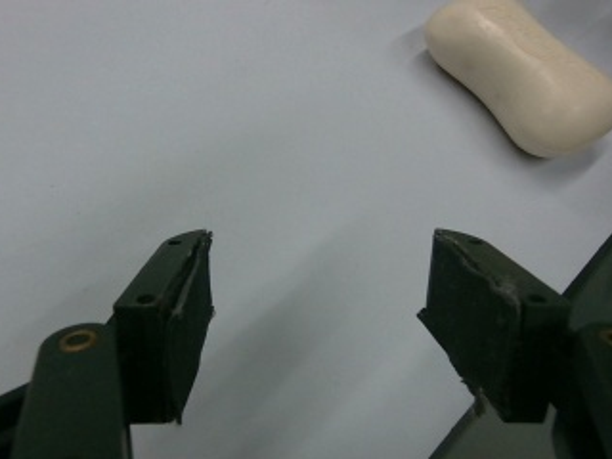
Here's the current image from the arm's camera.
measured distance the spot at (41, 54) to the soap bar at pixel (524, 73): 0.220 meters
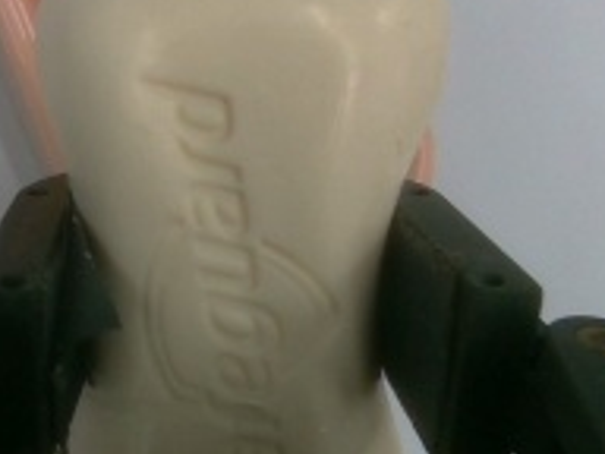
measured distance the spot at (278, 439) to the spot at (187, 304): 0.020 meters
